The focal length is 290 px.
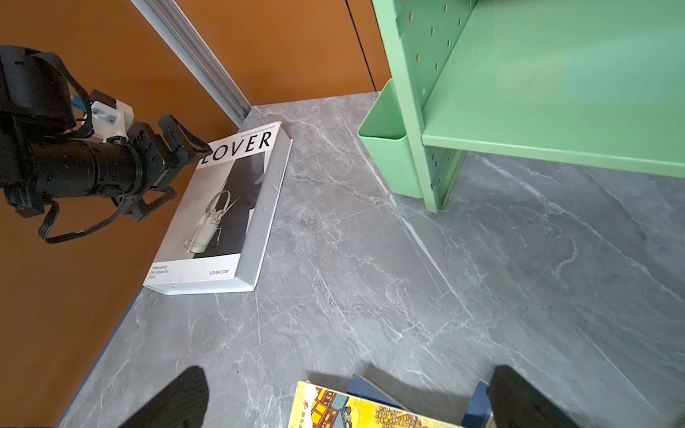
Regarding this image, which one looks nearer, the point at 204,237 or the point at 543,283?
the point at 543,283

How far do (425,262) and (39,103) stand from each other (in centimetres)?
39.3

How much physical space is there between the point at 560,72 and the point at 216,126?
635mm

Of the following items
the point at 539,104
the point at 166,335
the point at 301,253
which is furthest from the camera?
the point at 166,335

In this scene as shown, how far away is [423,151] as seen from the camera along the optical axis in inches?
9.80

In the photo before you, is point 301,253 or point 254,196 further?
point 254,196

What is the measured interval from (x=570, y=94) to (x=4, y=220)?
64.1cm

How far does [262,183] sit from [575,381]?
1.306ft

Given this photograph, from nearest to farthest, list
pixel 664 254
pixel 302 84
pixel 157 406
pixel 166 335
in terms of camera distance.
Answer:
1. pixel 157 406
2. pixel 664 254
3. pixel 166 335
4. pixel 302 84

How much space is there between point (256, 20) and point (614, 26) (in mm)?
484

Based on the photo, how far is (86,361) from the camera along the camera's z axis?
0.474m

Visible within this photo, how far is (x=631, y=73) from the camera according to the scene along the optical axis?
7.54 inches

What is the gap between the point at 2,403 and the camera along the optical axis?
0.408 meters

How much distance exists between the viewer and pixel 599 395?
21.1 centimetres

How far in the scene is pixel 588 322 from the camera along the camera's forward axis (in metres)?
0.234

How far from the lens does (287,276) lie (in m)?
0.378

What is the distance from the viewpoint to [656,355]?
0.688 ft

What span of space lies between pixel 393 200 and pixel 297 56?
1.074ft

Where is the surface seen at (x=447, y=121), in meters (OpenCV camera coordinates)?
(0.085, -0.070, 0.233)

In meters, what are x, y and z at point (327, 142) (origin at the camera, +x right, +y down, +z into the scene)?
(-0.026, -0.111, 0.484)

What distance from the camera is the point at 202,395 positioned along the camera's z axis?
93 mm

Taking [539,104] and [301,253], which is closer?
[539,104]

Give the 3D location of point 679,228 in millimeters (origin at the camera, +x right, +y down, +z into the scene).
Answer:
(285, 12, 241)
